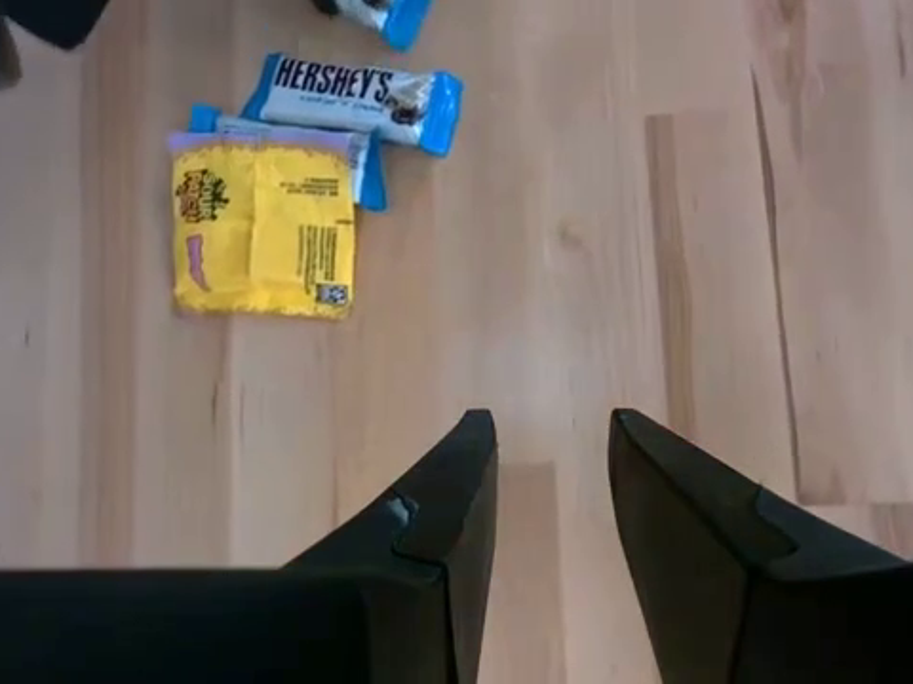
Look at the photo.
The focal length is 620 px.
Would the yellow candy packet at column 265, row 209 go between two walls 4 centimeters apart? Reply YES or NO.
NO

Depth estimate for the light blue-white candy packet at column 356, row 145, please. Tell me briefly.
About 25.0 centimeters.

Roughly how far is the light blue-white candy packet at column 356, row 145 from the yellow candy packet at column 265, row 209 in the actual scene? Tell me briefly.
Around 4.5 centimeters.

